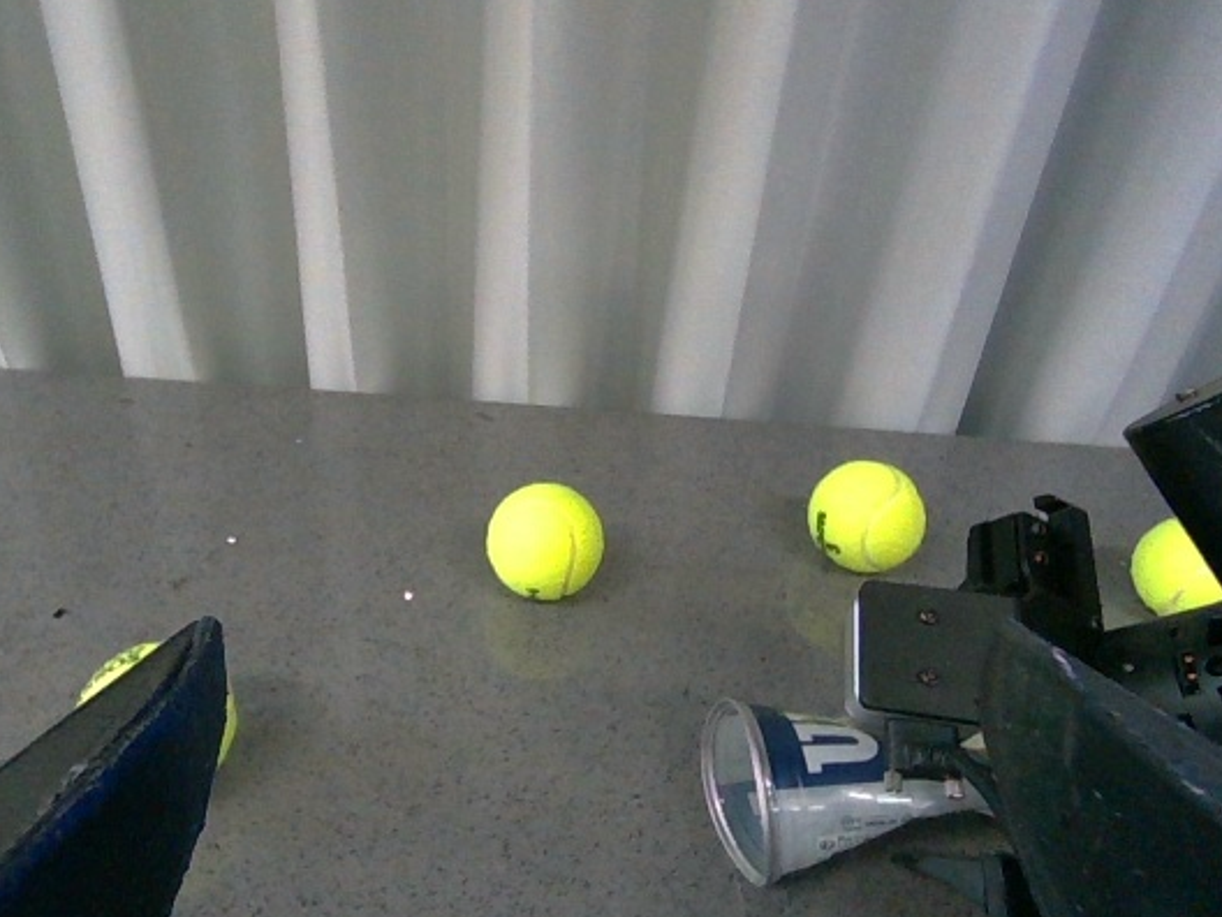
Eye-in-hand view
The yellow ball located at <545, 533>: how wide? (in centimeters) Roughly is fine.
7
